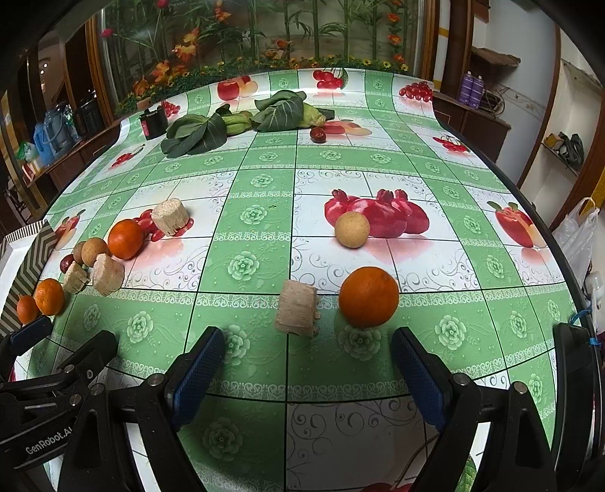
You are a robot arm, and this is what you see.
Which is farther from the spot the photo was taken from, pixel column 266, row 306 or pixel column 412, row 179?
=> pixel column 412, row 179
Pixel column 302, row 235 is how far from the camera? Give it in centimeters. Just the number.
=> 16.5
how much further is pixel column 166, row 97 than pixel column 388, row 416 from the cam
Give it in centimeters. Just the number.
=> 73.4
how far away is pixel column 301, row 370 from the camera in this shot
Give it in centimeters. Just the number.
=> 11.0
